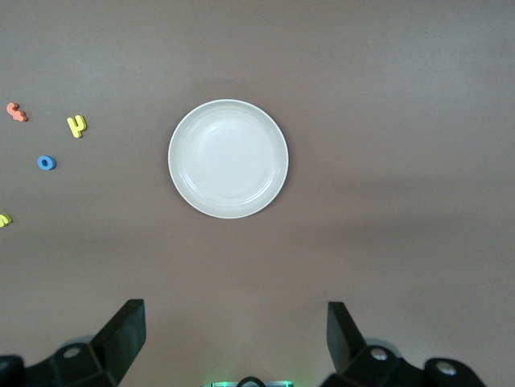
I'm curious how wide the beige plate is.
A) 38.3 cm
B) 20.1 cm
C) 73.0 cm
B)
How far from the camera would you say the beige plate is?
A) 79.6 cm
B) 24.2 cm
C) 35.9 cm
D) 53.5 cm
D)
